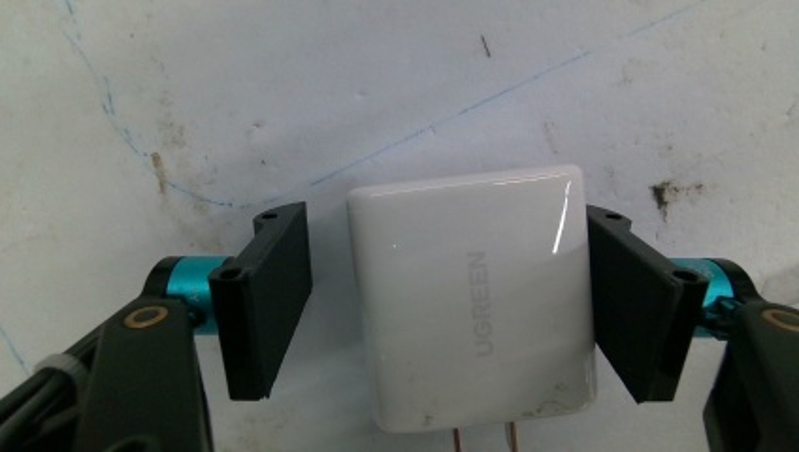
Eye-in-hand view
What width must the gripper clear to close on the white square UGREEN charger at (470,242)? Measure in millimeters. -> 43 mm.
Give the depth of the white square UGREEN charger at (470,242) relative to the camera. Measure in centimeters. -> 8 cm.
